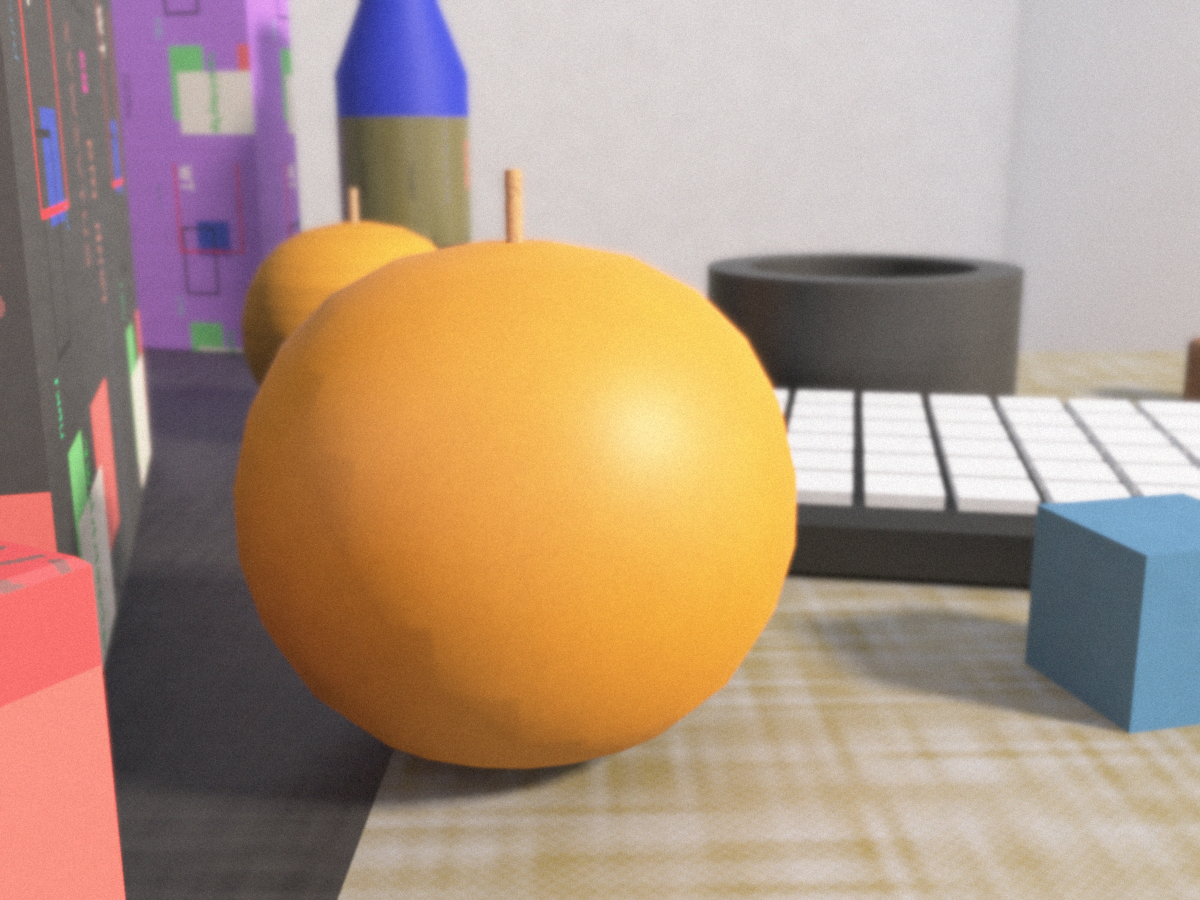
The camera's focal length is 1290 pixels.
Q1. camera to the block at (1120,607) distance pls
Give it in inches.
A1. About 7.9 inches.

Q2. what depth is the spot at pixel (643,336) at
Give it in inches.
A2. About 6.5 inches.

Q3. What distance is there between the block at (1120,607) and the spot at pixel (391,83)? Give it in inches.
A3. About 14.3 inches.

